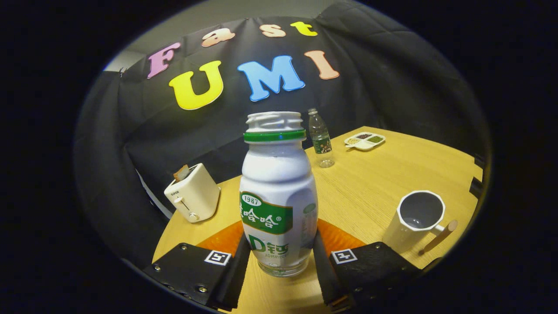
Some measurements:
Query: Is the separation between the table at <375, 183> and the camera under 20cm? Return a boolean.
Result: False
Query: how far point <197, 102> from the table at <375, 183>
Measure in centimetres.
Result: 82.4cm
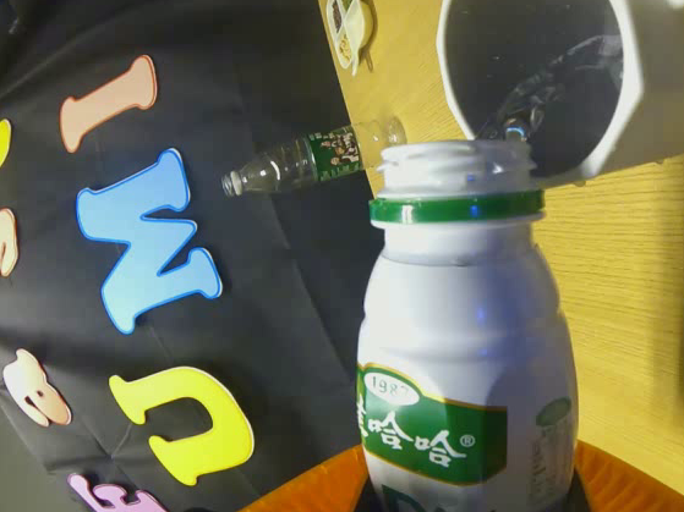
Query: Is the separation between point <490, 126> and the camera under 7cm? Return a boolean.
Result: False
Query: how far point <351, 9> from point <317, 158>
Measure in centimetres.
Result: 24.6cm
